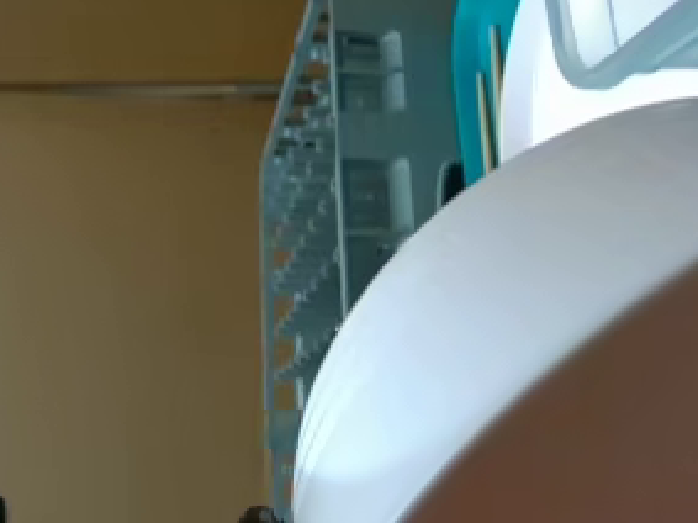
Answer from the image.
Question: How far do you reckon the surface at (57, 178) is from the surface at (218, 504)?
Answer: Approx. 51.0 cm

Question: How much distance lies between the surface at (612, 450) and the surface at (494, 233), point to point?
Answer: Approx. 6.0 cm

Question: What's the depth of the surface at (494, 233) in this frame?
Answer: Approx. 9.1 cm

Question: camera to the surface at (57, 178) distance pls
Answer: Approx. 111.1 cm

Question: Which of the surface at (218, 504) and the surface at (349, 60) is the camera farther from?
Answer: The surface at (218, 504)

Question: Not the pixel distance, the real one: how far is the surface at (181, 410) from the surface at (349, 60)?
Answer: Approx. 69.8 cm

